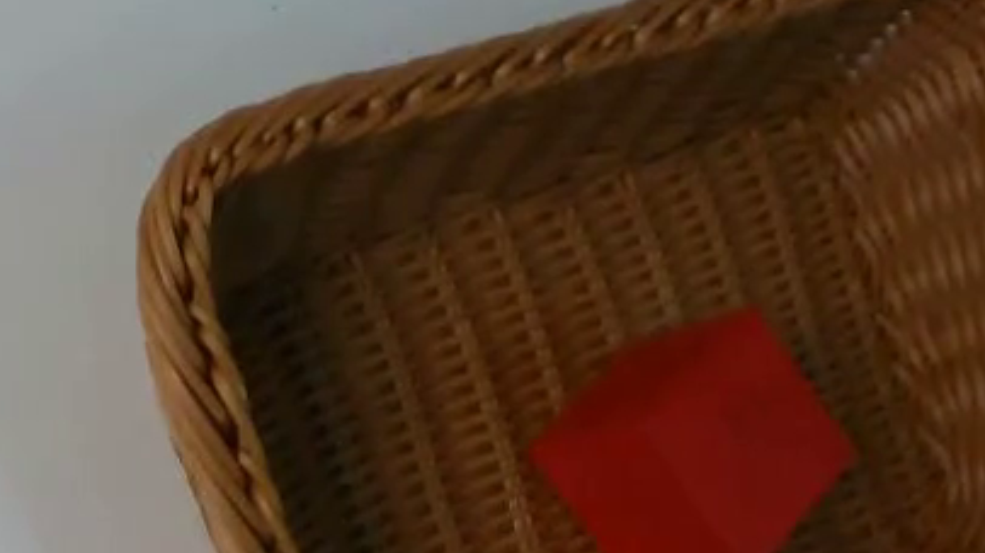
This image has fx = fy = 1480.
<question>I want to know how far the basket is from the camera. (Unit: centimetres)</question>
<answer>About 38.6cm from the camera.</answer>
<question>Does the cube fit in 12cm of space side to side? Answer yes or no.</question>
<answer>Yes</answer>
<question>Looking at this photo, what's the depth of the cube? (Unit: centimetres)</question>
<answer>It's roughly 36.1cm from the lens.</answer>
